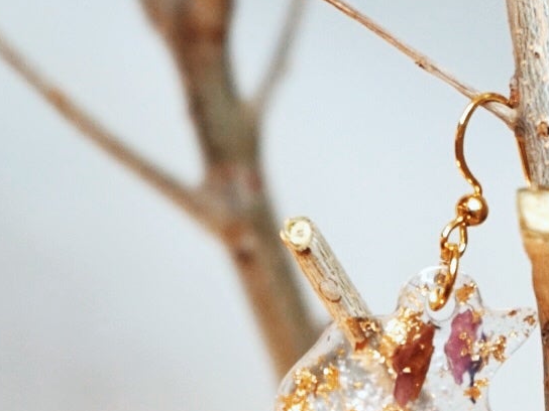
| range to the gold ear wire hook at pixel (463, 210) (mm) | 214 |
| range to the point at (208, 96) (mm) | 295 |
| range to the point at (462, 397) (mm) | 213 |
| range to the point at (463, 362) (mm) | 212 |
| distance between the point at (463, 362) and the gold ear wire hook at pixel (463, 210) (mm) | 13 |
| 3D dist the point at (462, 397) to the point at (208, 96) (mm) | 95 |
